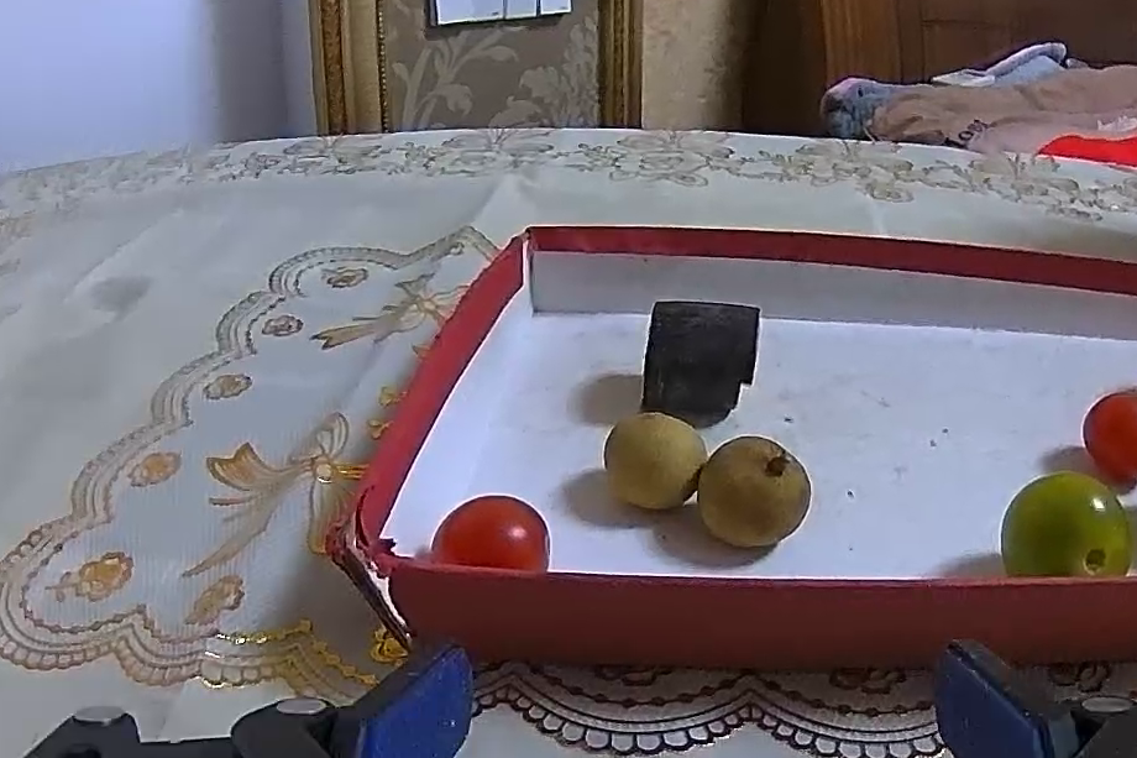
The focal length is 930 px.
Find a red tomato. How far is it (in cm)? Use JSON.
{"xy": [493, 534], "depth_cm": 20.2}
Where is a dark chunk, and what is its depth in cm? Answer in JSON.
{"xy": [701, 359], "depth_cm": 27.5}
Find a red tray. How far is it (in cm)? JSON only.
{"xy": [962, 608], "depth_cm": 18.0}
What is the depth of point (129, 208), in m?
0.480
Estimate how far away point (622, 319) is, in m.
0.344
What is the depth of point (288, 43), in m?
0.811
